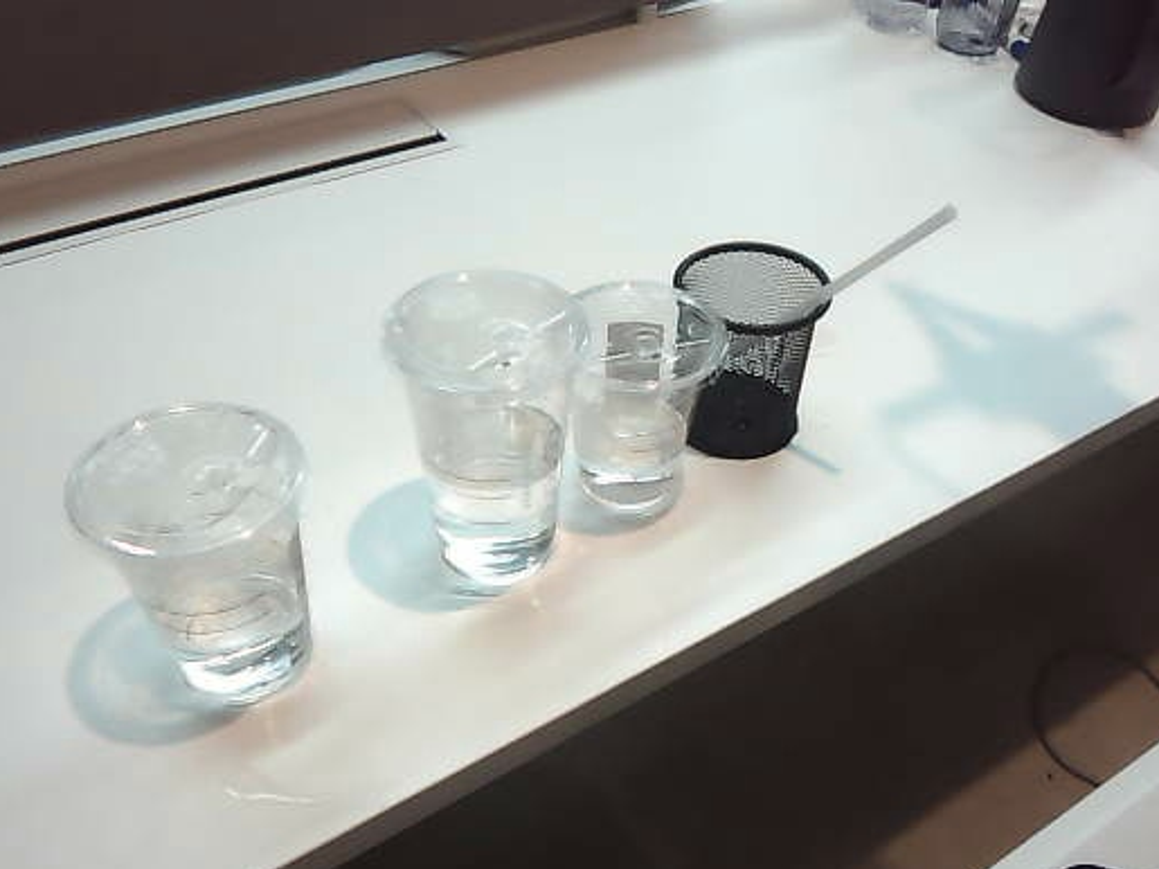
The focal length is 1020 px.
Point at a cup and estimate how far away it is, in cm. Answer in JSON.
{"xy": [187, 494], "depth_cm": 43.0}
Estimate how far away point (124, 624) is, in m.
0.53
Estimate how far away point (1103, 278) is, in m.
0.79
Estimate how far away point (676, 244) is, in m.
0.81
